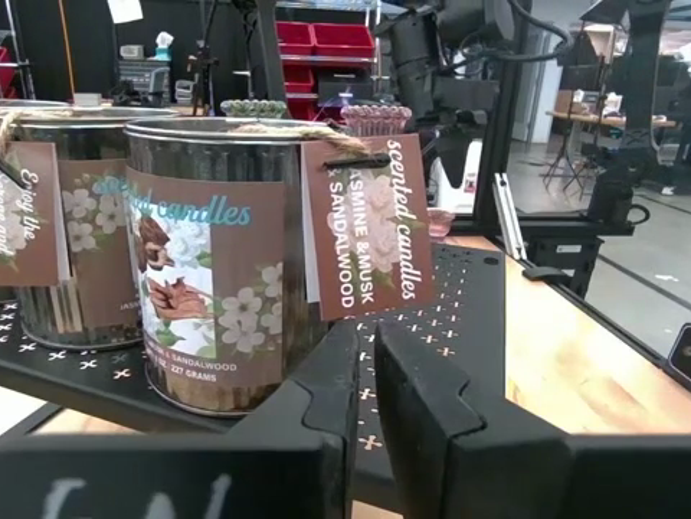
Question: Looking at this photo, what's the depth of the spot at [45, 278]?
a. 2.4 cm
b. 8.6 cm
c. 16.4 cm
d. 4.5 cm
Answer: c.

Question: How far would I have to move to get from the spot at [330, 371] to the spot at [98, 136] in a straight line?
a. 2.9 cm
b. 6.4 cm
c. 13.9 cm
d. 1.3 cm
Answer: c.

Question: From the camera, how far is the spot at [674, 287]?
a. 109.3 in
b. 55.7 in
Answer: a.

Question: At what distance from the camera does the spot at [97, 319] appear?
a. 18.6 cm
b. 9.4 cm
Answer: a.

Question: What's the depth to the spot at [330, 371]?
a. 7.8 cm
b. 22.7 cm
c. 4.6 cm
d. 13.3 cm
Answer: a.

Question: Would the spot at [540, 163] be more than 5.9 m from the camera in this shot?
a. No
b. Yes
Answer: a.

